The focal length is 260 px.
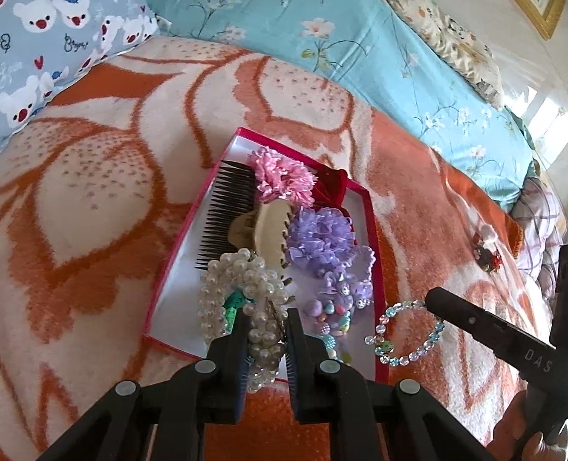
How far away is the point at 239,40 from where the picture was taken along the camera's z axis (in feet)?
1.458

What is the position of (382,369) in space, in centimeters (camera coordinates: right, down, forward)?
(9.5, 12.9, 21.1)

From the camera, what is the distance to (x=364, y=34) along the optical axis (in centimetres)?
42.4

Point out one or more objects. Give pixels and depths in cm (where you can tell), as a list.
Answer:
- bead bracelet (407,331)
- pearl band (236,297)
- box (189,246): 21.4 cm

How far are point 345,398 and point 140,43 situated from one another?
62.7cm

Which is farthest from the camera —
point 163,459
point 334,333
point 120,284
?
point 334,333

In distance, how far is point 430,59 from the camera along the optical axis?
0.458m

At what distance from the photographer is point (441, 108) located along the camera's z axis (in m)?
0.544

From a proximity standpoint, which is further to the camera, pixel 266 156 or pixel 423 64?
pixel 423 64

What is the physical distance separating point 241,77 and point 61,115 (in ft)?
1.062

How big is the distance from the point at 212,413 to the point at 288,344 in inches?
1.62

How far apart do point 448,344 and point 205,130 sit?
0.433 meters

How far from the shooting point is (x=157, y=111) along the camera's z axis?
0.322m

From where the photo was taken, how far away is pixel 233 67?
0.436 meters

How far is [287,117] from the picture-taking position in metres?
0.436

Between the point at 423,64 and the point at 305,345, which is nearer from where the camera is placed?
the point at 305,345

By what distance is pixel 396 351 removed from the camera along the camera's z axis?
25.5 centimetres

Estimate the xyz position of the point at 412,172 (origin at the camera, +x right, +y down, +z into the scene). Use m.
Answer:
(0.284, -0.131, 0.524)
